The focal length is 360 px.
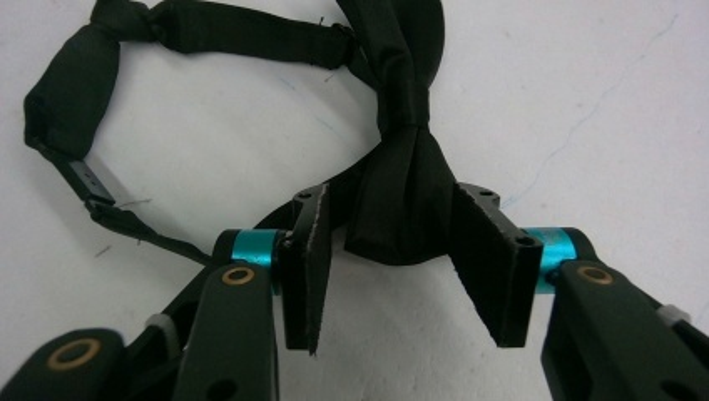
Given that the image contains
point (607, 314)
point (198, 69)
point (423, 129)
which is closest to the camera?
point (607, 314)

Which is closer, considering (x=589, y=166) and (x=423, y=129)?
(x=423, y=129)

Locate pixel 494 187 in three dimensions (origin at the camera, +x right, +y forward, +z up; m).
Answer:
(0.049, 0.125, 0.005)

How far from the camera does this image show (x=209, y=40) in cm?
11.9

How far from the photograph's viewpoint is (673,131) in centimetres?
13.9

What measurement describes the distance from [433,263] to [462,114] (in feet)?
0.179

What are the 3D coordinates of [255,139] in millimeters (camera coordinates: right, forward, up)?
(-32, 118, 20)

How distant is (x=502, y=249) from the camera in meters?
0.069

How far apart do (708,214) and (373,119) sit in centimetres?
12.7

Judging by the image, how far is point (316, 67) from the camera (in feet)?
0.417

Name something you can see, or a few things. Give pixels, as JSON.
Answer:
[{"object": "bow tie", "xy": [402, 126]}]

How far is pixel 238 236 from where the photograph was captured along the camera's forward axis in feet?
0.243

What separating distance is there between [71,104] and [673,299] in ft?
0.667

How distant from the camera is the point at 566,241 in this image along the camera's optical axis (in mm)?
73

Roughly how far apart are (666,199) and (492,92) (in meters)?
0.075

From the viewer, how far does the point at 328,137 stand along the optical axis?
0.396ft

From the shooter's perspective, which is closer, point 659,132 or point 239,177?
point 239,177

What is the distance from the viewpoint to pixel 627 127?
138 mm
